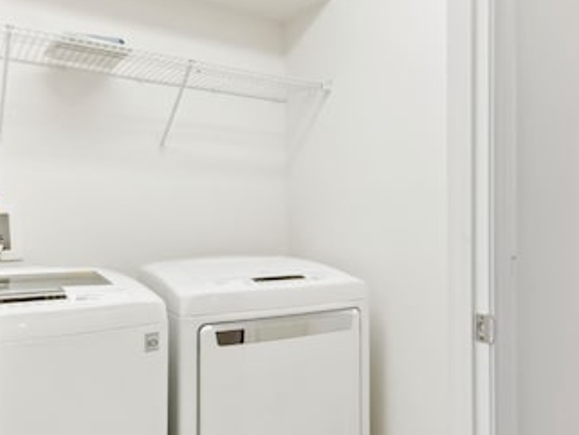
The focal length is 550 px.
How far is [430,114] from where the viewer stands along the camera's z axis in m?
1.79

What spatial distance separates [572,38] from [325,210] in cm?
138

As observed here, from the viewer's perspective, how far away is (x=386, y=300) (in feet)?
6.68

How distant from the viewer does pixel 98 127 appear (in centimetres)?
232

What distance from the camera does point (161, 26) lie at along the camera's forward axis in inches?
94.8

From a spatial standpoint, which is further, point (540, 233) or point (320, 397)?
point (320, 397)

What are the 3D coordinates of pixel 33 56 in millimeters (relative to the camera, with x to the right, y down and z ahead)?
(-911, -593, 2209)

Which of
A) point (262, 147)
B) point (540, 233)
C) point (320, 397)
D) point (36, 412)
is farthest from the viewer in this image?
point (262, 147)

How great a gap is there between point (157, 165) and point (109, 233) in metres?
0.33

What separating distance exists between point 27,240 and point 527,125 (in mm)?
1837

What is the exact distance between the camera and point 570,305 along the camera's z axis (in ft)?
3.77

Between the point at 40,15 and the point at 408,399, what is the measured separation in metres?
1.94

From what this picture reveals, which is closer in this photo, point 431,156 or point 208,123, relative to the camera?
point 431,156

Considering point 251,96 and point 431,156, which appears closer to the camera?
point 431,156

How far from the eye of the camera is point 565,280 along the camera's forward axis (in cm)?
114

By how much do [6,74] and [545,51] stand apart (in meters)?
1.81

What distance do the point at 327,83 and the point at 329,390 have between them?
4.04ft

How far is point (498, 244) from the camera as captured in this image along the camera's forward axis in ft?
3.39

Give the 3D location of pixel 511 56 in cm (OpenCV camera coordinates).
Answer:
(45, -32, 104)

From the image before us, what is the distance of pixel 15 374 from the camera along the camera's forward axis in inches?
58.9

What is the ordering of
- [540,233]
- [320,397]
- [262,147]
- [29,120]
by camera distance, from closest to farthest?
[540,233], [320,397], [29,120], [262,147]

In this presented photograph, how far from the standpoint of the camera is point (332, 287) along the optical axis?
1.88 metres

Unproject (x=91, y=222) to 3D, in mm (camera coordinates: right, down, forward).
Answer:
(-741, 17, 2312)
